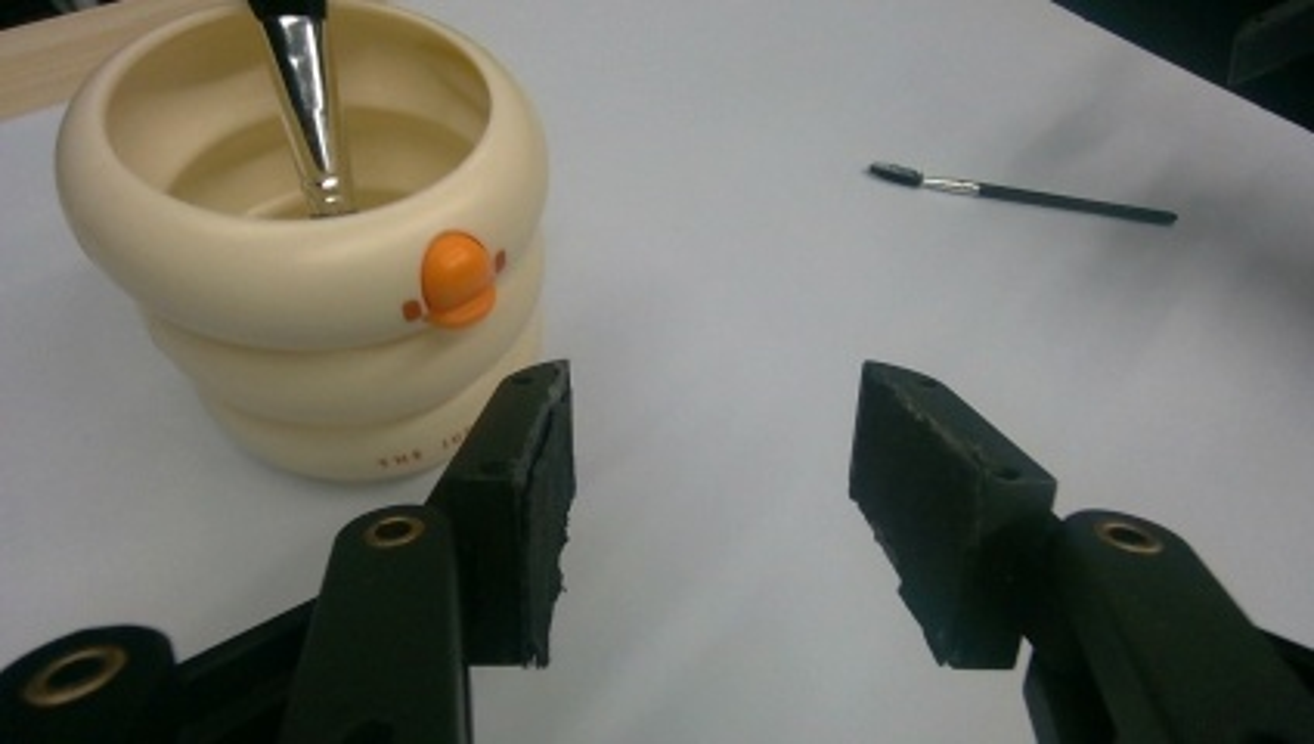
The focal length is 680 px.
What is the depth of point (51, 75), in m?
0.303
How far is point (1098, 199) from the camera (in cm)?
35.0
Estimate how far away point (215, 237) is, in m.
0.126
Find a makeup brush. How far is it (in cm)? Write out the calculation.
Location: (311, 116)
Edges: (283, 111), (337, 95)
Apparent span = √((337 − 283)² + (111 − 95)²) = 56 px
True span ≈ 1.3 cm
Distance from the camera = focal length × true span ÷ apparent span = 680 × 1.3 ÷ 56 = 15.8 cm
